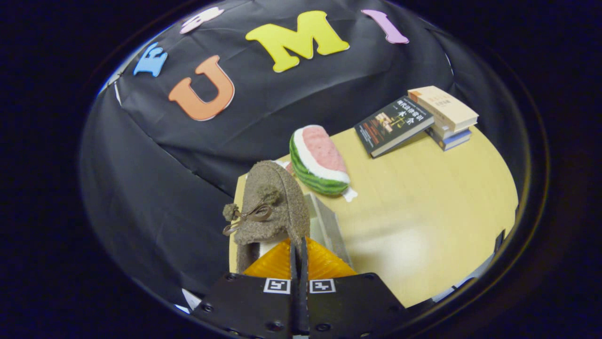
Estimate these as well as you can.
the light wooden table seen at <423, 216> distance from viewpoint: 0.280 meters
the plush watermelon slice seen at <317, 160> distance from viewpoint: 0.407 meters
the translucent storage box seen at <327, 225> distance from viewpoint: 0.276 meters
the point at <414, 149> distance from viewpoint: 0.418 meters
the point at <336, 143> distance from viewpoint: 0.604 meters
